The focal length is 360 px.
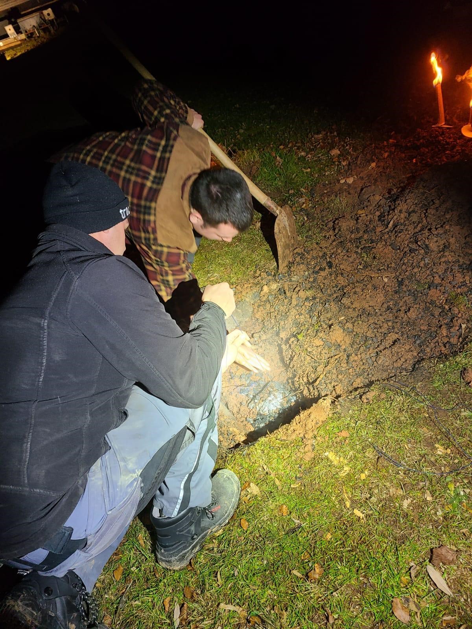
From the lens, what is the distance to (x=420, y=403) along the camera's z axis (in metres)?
2.60

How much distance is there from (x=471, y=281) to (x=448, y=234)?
0.51m

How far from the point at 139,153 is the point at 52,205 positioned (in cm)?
133

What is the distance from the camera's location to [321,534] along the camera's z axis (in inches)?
90.3

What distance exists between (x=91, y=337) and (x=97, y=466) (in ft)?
2.27

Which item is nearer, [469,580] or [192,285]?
[469,580]

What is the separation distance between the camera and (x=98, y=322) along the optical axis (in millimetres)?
1423

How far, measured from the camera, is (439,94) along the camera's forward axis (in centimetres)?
399

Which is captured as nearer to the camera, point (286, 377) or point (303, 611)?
point (303, 611)

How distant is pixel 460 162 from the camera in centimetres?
361

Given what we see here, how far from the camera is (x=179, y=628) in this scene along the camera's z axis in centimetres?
214

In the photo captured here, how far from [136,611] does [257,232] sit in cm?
361

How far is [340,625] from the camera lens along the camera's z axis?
1.98 meters

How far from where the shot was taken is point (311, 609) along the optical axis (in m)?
2.06

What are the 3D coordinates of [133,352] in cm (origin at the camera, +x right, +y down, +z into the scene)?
(-42, 15, 150)

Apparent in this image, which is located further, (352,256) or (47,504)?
(352,256)

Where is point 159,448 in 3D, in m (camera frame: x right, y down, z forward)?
(-0.40, 0.70, 1.89)

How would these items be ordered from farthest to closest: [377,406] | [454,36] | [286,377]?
1. [454,36]
2. [286,377]
3. [377,406]

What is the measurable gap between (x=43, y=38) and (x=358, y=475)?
552 inches

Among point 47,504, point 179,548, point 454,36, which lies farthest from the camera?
point 454,36

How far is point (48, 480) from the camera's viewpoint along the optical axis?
1438 mm

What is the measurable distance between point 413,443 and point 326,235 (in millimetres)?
2224

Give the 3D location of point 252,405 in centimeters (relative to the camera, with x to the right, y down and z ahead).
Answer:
(16, 87, 344)
